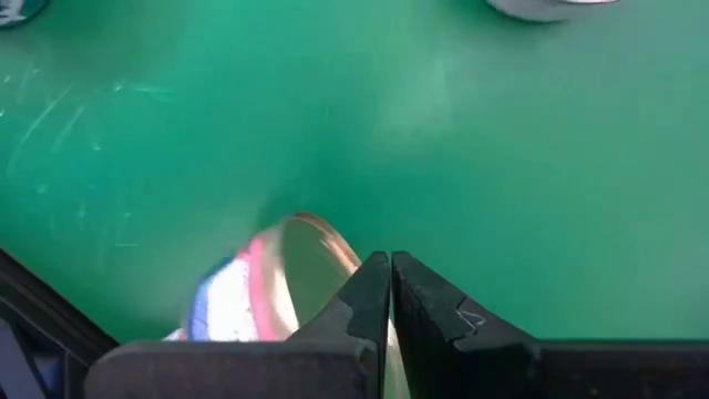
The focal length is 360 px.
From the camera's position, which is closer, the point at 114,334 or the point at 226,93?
the point at 226,93

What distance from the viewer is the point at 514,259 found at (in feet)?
0.587

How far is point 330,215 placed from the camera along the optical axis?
0.172 metres

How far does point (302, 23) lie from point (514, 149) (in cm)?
10.9

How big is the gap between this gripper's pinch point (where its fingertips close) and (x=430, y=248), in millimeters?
72

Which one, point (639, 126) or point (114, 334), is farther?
point (114, 334)

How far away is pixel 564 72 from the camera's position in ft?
0.515

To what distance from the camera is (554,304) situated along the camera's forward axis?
186 mm

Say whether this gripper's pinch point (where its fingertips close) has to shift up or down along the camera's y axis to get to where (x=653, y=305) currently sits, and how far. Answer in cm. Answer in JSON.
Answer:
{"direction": "down", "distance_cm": 3.5}

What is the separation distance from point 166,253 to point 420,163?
0.131m

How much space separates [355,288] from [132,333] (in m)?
0.169

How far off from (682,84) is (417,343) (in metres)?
0.177

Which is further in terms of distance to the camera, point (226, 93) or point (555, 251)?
point (555, 251)

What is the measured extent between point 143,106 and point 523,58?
0.169 m

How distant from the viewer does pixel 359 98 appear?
0.521 feet

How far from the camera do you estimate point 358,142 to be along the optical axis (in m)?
0.164

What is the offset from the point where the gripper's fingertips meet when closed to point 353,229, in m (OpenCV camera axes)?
(-0.012, -0.006, 0.065)

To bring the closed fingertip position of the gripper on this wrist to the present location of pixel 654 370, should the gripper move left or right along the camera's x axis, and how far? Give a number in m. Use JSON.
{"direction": "right", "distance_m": 0.019}

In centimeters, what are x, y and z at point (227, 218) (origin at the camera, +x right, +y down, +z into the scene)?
(-6.3, 0.8, 17.2)

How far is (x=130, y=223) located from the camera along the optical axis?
6.78 inches

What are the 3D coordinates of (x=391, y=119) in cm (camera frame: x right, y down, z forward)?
(1.5, -3.8, 16.1)

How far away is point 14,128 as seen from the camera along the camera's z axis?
0.160 m

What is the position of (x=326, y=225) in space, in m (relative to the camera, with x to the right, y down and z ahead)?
(-0.015, 0.011, 0.172)

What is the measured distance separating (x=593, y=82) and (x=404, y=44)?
0.086 m

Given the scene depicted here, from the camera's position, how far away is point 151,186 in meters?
0.168
